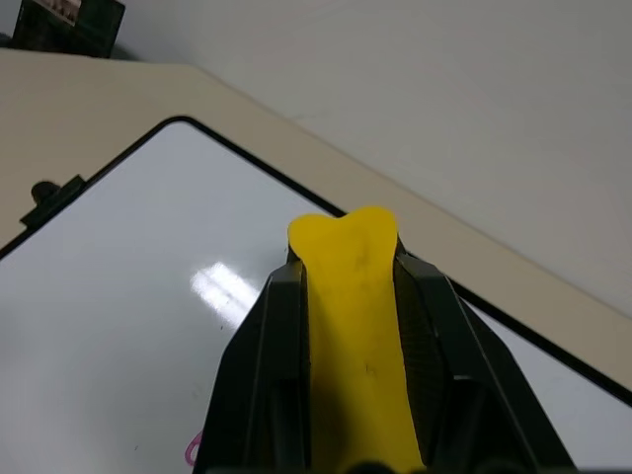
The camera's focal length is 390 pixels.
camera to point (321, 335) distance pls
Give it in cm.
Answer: Around 9.3 centimeters.
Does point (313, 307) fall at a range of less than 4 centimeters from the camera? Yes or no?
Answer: no
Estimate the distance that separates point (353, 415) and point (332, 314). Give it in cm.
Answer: 2.3 centimeters
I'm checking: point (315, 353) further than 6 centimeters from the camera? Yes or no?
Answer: yes
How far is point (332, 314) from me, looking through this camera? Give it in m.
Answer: Looks like 0.094 meters.
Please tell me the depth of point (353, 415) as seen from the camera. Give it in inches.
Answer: It's about 3.4 inches away.
